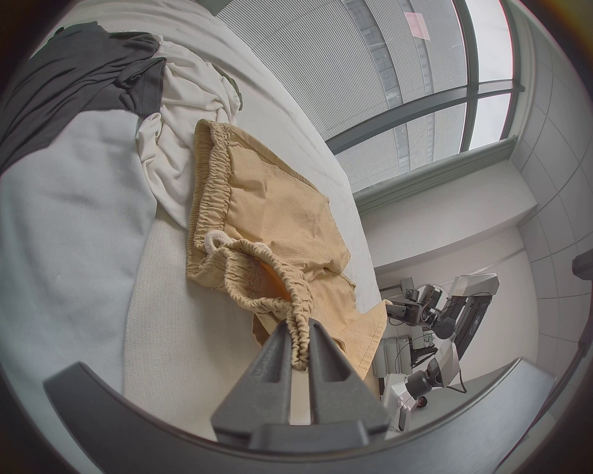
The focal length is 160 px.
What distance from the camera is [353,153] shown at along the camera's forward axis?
53.75 inches

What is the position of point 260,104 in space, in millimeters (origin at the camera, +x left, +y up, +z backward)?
(97, 363, -353)

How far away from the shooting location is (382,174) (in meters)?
1.604

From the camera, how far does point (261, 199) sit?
0.190 m

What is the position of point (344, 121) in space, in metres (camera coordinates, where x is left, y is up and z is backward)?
(-0.422, 1.006, -1.170)

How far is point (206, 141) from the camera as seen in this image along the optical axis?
0.134 metres

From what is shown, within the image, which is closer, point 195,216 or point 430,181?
point 195,216

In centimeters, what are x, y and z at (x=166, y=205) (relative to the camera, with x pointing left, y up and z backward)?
(11.1, 2.7, -11.2)

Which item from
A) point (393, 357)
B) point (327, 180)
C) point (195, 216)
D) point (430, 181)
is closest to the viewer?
point (195, 216)

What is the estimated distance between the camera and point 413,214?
174.1 cm

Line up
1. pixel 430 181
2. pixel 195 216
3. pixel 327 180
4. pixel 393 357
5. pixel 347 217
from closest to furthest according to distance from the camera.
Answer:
pixel 195 216
pixel 327 180
pixel 347 217
pixel 430 181
pixel 393 357

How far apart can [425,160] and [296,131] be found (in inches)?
69.74

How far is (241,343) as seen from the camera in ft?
0.468

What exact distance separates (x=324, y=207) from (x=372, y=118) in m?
1.311

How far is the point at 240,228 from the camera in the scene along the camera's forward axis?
0.161m

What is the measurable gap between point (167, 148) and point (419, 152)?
2046mm

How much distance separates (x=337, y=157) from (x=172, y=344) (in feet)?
5.361

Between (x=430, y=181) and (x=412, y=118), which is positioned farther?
(x=430, y=181)

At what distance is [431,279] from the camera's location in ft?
6.219

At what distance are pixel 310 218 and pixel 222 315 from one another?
26.5cm

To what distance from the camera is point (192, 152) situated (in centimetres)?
13.3

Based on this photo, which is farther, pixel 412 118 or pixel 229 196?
pixel 412 118

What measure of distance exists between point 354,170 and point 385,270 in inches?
58.56
